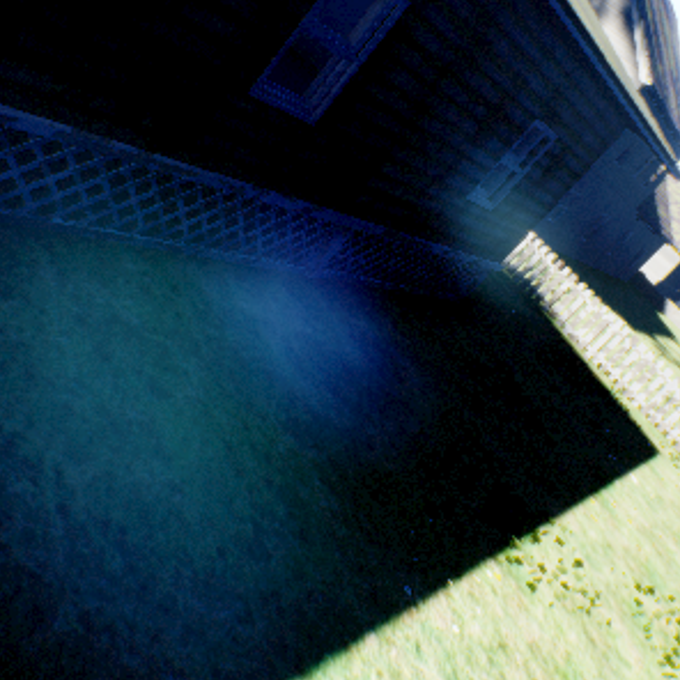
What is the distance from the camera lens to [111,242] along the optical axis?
24.2ft

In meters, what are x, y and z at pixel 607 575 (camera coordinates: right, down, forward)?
(3.38, 2.90, 9.24)

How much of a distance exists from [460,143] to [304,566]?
20.0ft

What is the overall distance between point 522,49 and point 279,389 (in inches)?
205

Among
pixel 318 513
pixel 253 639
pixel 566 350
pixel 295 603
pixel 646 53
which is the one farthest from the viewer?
pixel 646 53

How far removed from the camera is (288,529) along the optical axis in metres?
5.95

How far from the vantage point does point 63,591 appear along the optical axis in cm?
436

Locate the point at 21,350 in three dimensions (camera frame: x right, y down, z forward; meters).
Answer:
(-2.22, 0.03, 5.51)

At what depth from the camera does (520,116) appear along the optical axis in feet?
32.7

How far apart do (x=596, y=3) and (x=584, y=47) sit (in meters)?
20.5

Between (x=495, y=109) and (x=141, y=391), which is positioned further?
(x=495, y=109)

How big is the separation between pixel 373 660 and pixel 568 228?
88.3 ft

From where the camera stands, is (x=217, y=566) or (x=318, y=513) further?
(x=318, y=513)

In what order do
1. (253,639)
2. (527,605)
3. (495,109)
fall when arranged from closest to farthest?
(253,639) < (527,605) < (495,109)

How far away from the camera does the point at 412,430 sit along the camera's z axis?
28.4 ft

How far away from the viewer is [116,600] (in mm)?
4528

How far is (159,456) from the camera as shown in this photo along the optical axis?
562cm

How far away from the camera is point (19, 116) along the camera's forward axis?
5559mm

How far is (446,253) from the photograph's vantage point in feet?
38.6

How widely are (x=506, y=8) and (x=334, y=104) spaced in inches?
94.0

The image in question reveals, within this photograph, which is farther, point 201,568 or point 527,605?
point 527,605

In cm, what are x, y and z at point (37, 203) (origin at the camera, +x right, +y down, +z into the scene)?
(-257, -122, 653)

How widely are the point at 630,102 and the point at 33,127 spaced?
6.79 meters
